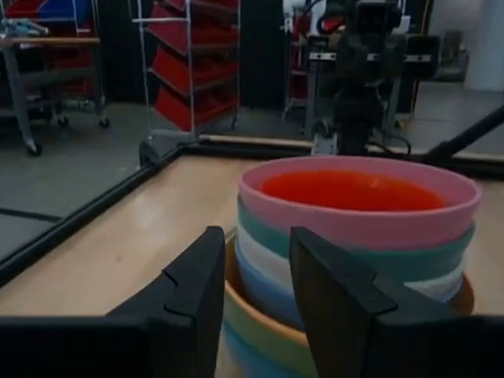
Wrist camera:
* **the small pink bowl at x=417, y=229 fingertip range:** 0.111 meters.
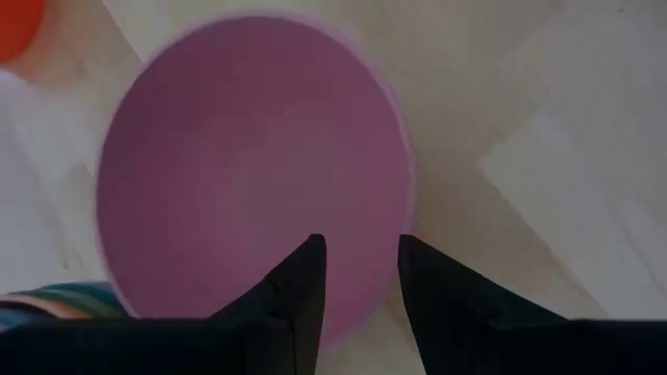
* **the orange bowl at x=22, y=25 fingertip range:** 0.356 meters.
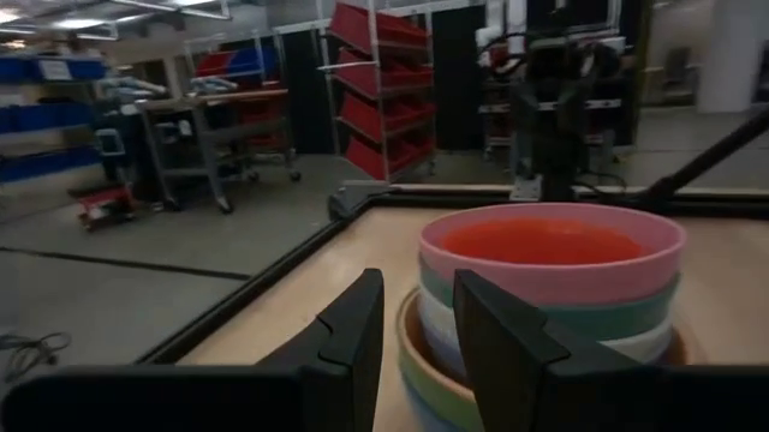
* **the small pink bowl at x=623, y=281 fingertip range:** 0.120 meters.
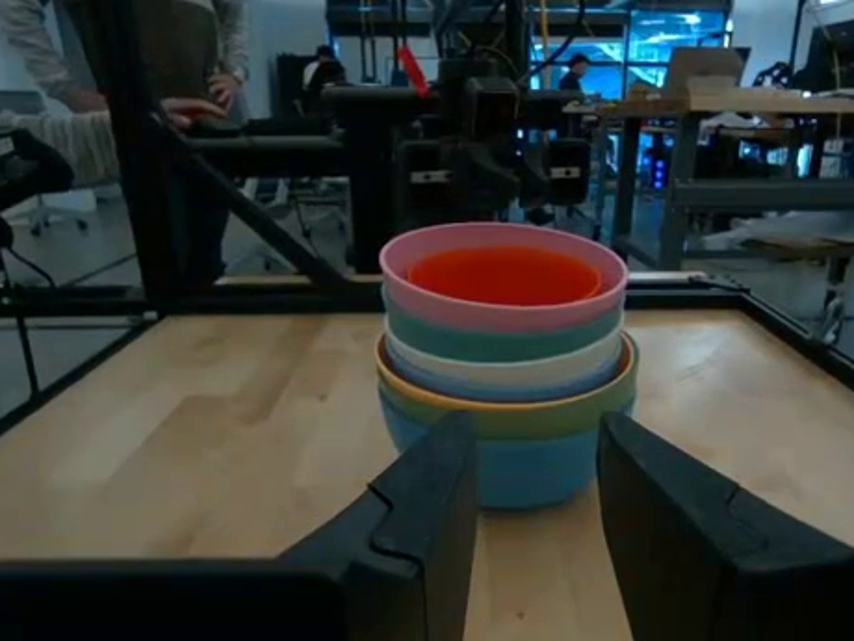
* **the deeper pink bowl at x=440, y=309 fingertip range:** 0.206 meters.
